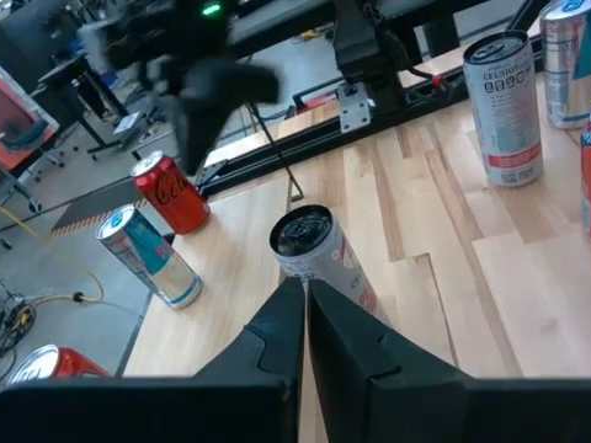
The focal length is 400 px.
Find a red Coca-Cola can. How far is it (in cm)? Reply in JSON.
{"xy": [168, 190], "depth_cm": 55.8}
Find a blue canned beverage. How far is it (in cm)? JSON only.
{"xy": [573, 17], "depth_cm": 39.6}
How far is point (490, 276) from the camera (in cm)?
37.9
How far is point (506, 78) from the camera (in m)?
0.367
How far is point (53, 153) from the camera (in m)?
5.110
